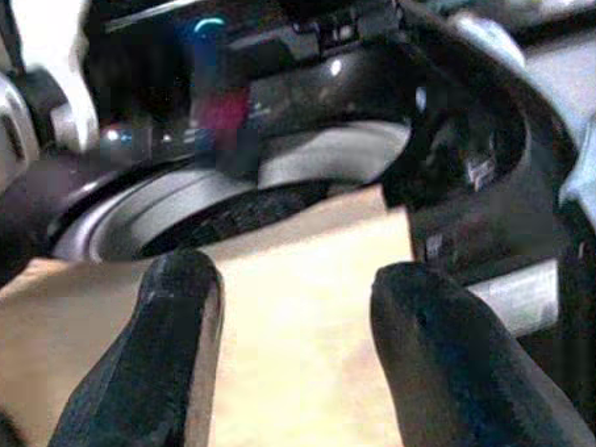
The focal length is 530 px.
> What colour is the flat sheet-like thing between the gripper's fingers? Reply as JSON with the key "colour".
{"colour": "tan"}
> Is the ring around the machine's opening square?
No, the ring around the opening is round.
> Tell me how far into the scene pixel (591, 387) sits, measured from the camera. (in cm) Digits only.
44.8
> I need to know if the metal drum at (232, 201) is closer than 100 cm to the camera. (Y/N)
Y
> Pixel (15, 306): more than 20 cm from the lens or not? (Y/N)
Y
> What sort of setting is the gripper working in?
It is in front of a dark, glossy machine with a large round opening, which looks like a front-loading washer.
> Depth-wise, which is further back, pixel (179, 218) or pixel (44, 284)?
pixel (179, 218)
